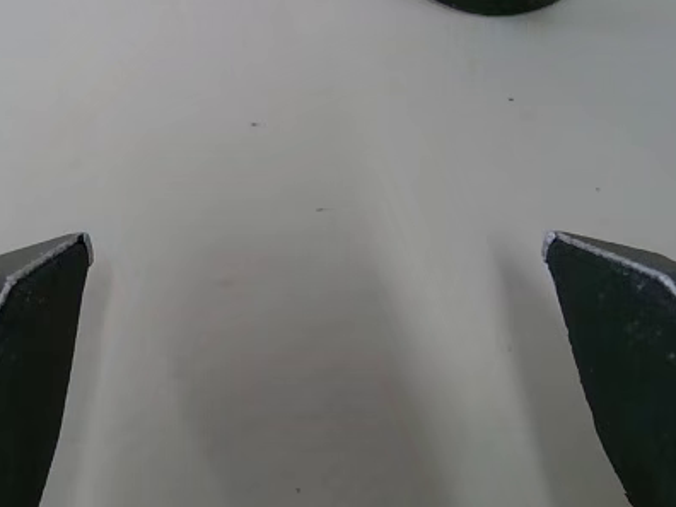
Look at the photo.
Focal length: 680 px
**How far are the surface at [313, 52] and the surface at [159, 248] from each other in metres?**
0.064

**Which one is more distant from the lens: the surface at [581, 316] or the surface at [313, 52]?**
surface at [313, 52]

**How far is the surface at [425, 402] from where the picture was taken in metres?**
0.112

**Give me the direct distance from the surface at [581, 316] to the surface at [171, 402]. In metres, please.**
0.064

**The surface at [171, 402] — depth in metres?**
0.109

